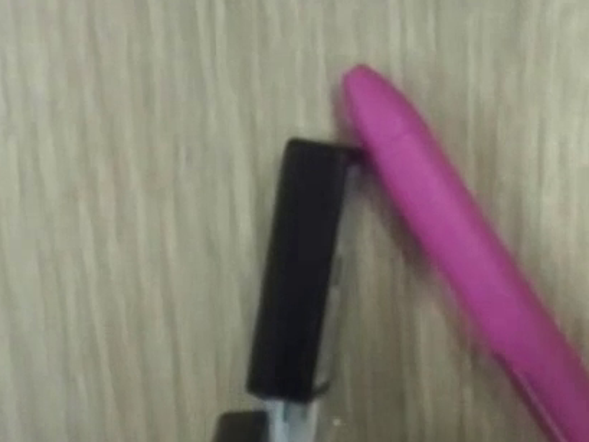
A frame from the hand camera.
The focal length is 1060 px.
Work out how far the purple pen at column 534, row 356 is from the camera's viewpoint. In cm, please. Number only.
14.9
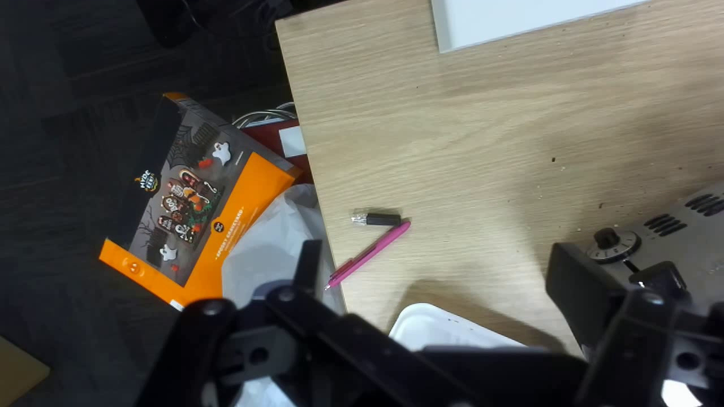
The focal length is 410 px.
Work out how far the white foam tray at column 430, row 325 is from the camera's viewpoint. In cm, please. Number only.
51.4
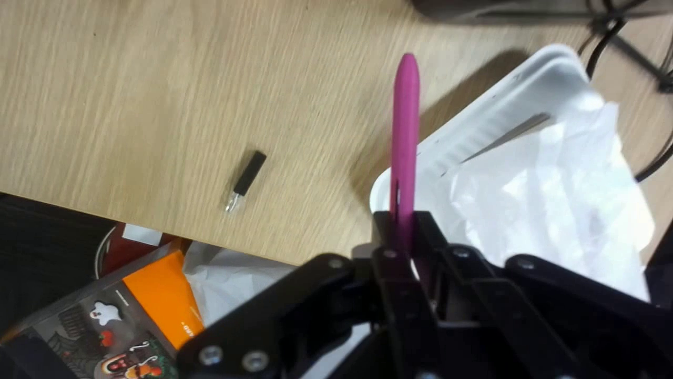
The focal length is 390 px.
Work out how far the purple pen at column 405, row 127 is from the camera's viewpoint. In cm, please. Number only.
15.3
